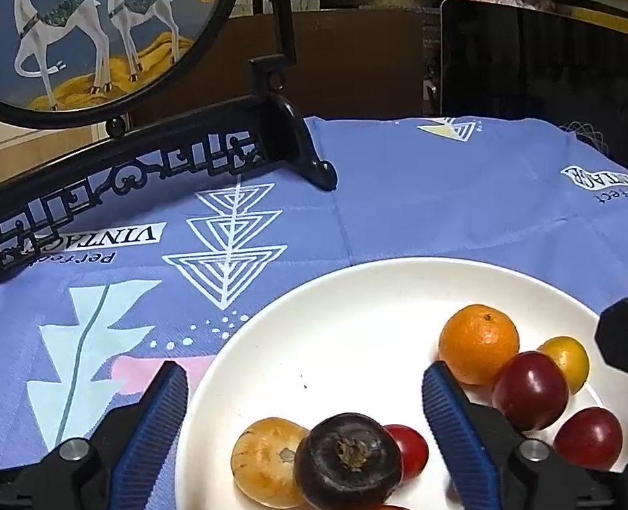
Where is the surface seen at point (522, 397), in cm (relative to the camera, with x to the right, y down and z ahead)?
(9.8, 6.6, 16.6)

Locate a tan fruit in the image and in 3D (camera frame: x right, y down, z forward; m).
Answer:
(266, 460), at (-0.019, 0.085, 0.154)

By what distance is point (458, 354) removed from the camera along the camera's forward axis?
203 millimetres

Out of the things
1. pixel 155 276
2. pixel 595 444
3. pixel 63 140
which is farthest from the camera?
pixel 63 140

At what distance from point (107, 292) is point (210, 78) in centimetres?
89.9

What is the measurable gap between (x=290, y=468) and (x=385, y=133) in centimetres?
48.1

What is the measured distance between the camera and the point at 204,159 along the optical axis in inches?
16.31

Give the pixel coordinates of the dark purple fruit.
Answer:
(348, 464)

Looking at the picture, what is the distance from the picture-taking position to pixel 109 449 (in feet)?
0.248

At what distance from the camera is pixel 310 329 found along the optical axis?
0.793 feet

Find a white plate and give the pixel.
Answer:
[343, 307]

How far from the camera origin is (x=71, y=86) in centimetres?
29.4

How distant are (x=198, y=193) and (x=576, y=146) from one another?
1.757 feet

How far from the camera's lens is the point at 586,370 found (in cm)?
18.1

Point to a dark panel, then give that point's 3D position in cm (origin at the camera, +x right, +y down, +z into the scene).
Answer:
[557, 93], at (71.8, -47.8, 98.9)

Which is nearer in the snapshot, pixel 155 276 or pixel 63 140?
pixel 155 276

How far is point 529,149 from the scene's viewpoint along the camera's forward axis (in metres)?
0.489

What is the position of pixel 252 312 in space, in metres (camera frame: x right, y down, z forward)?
(-0.043, 0.040, 0.284)

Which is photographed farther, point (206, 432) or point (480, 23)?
point (480, 23)

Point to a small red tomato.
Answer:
(410, 447)

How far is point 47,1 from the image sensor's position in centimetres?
24.1

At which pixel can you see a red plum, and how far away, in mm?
[587, 437], 148 mm

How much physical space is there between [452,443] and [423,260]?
0.597 feet
